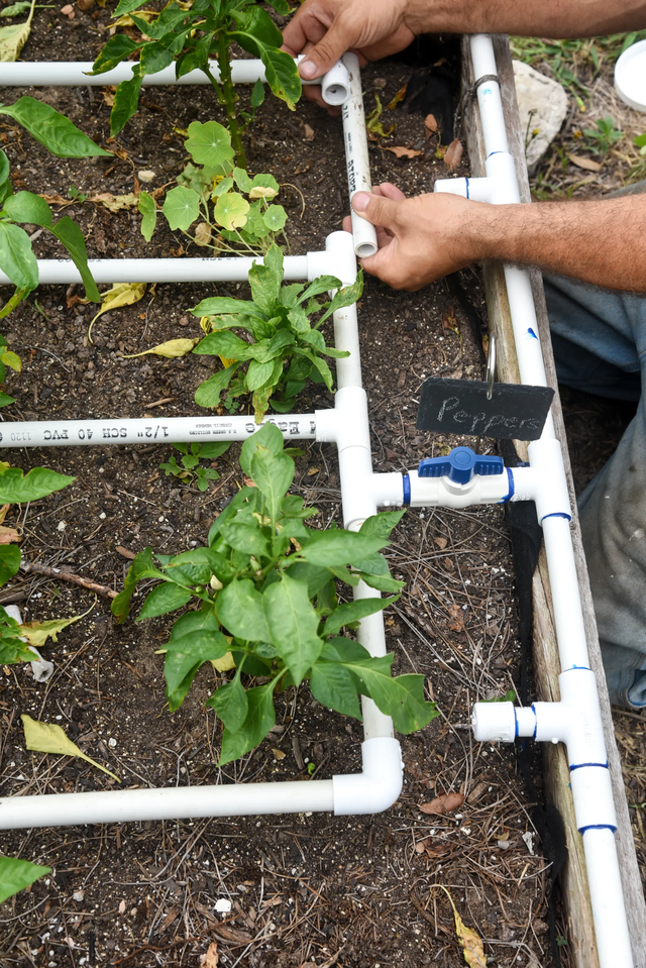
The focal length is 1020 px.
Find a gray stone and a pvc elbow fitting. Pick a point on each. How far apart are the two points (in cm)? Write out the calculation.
Gray stone: pixel (538, 110), depth ≈ 114.9 cm
Pvc elbow fitting: pixel (370, 780), depth ≈ 69.6 cm
Difference across the image ≈ 66.0 cm
Depth difference = 114.9 - 69.6 = 45.3 cm
Total distance = sqrt(difference across the image^2 + depth difference^2) = sqrt(66.0^2 + 45.3^2) = 80.1 cm
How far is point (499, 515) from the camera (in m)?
0.832
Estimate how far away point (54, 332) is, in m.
0.866
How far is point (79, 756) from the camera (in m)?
0.744
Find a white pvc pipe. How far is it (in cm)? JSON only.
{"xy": [356, 156], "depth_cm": 89.3}
